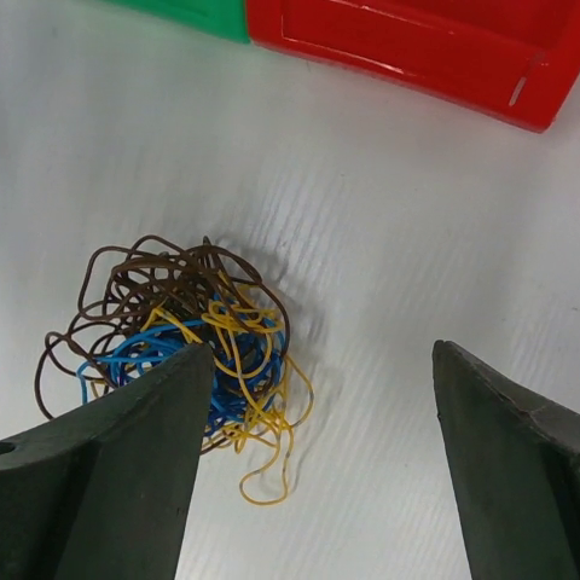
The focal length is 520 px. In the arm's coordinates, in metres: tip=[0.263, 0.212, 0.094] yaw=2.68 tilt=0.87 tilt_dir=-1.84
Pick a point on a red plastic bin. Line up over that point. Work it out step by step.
Red plastic bin: pixel (492, 53)
Going straight down, the gripper lands at: (365, 321)
Offset right in the image ≈ 0.049 m
Offset up in the image ≈ 0.096 m
Image right, in the arm's axes = (cos(yaw), sin(yaw)) = (cos(2.68), sin(2.68)) = (-0.895, 0.445)
Image up, in the arm's axes = (-sin(yaw), cos(yaw)) = (-0.445, -0.895)
Move = offset right × image right + offset up × image up = 0.049 × (-0.895, 0.445) + 0.096 × (-0.445, -0.895) = (-0.087, -0.064) m
Goal = tip + move = (0.263, 0.212) + (-0.087, -0.064) = (0.176, 0.148) m
Distance to move = √((-0.087)² + (-0.064)²) = 0.108 m
Lined up to begin with (within 0.02 m)? 0.108 ≥ 0.02, so no
